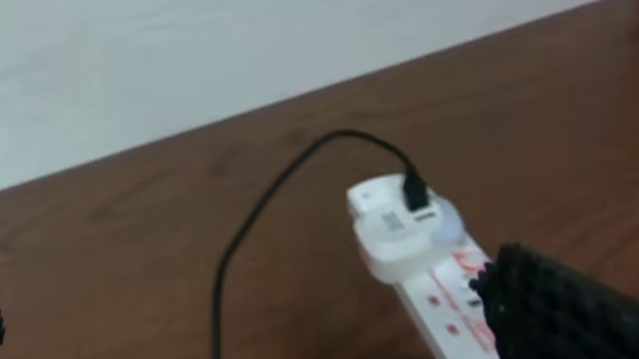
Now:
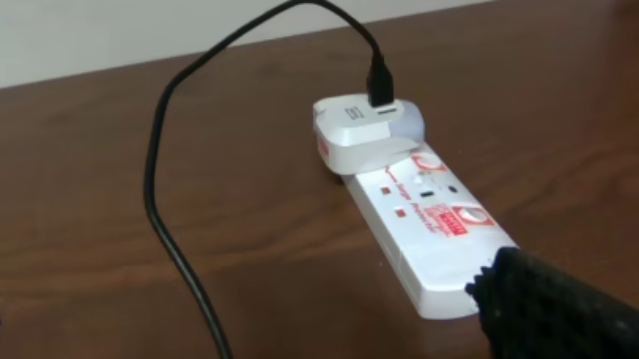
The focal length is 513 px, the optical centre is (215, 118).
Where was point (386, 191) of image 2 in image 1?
[434, 301]
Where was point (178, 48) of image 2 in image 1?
[201, 117]
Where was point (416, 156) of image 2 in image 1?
[458, 254]
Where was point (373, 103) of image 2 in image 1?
[410, 206]
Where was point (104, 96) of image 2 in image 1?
[136, 183]
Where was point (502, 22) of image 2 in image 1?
[522, 58]
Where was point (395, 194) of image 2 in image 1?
[444, 305]
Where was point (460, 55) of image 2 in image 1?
[484, 105]
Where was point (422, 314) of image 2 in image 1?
out of view
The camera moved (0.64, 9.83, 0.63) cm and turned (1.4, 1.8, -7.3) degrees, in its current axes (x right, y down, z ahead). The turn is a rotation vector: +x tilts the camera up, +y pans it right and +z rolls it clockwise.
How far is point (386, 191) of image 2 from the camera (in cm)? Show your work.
Match in image 1: (434, 301)
Lens distortion: small
Without the rotation = (434, 301) rotated by (-1.4, -1.8, 7.3) degrees = (392, 338)
Shift in y = 338 - 191 = 147 px
Pixels from centre = 338 - 118 = 220 px
Depth = (focal length * move down - pixels from centre * move ahead) / shift = (513 * 9.83 - 220 * 0.63) / 147 = (5042.79 - 138.6) / 147 = 4904.19 / 147 = 33.4 cm
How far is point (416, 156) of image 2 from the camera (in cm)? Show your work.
Match in image 1: (458, 254)
Lens distortion: small
Without the rotation = (458, 254) rotated by (-1.4, -1.8, 7.3) degrees = (421, 294)
Shift in y = 294 - 156 = 138 px
Pixels from centre = 294 - 118 = 176 px
Depth = (focal length * move down - pixels from centre * move ahead) / shift = (513 * 9.83 - 176 * 0.63) / 138 = (5042.79 - 110.88) / 138 = 4931.91 / 138 = 35.7 cm
